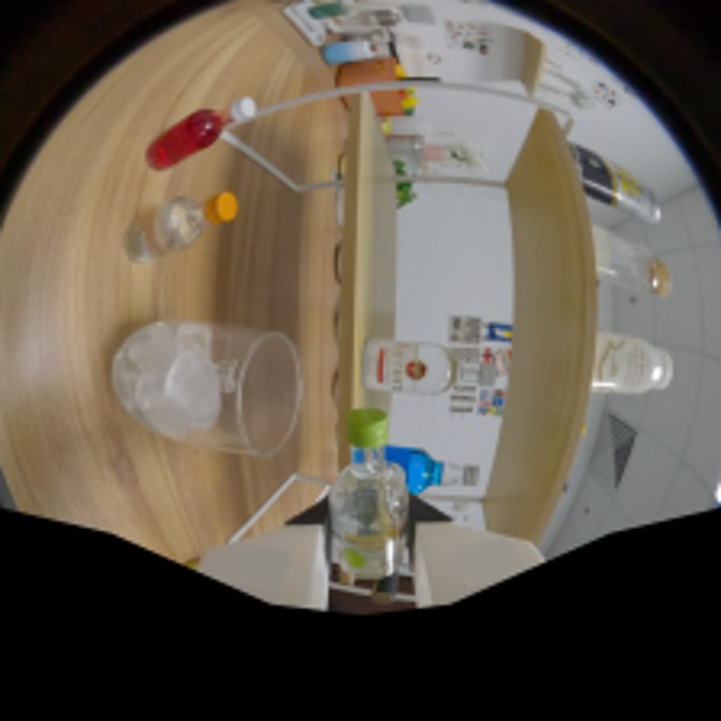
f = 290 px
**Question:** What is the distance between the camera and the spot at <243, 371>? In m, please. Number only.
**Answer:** 0.106

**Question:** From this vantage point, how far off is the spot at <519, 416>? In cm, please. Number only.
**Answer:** 27.4

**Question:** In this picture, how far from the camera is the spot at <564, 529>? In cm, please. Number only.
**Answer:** 177.3

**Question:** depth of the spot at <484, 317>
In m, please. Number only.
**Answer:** 1.824

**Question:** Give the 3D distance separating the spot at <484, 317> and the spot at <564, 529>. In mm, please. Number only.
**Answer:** 2241

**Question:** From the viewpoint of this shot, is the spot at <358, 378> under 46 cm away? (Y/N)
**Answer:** Y

